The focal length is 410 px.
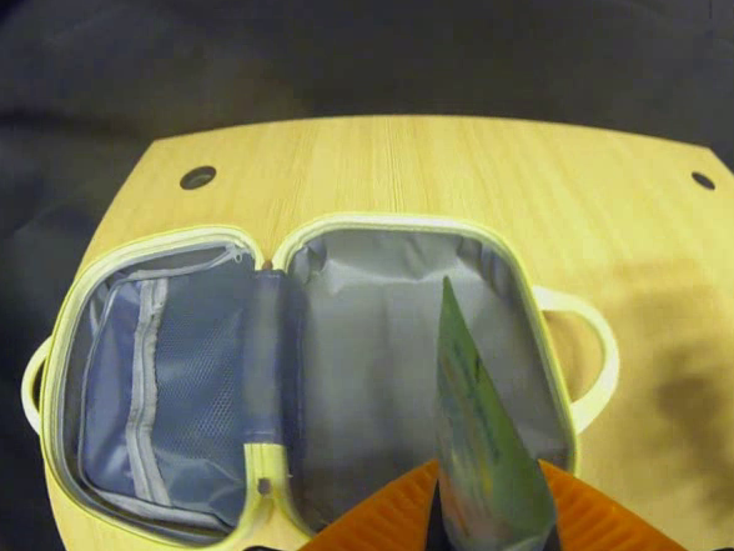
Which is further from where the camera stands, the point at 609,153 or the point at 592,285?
the point at 609,153

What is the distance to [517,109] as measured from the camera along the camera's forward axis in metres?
0.56

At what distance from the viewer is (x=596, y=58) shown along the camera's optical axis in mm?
447

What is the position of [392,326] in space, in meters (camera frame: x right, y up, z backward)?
(0.024, -0.055, -0.380)

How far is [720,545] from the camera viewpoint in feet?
0.60

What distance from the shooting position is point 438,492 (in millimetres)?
113

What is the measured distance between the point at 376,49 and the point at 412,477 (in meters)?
0.56

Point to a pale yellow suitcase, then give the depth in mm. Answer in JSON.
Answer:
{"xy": [568, 439], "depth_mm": 242}

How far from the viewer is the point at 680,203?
1.638 ft

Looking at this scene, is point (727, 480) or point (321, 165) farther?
point (321, 165)

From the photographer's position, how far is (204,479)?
277mm

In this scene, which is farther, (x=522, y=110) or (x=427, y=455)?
(x=522, y=110)

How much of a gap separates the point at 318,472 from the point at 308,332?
5.63 inches

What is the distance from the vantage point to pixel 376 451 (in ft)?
0.99

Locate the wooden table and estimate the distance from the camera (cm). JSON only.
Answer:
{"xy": [493, 165], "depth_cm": 54.4}

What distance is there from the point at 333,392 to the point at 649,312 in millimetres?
363

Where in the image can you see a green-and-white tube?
(473,439)

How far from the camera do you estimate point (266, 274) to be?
0.34 metres

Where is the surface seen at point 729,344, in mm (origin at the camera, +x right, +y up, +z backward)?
(436, -95, -333)

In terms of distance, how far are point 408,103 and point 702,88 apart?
1.722 feet
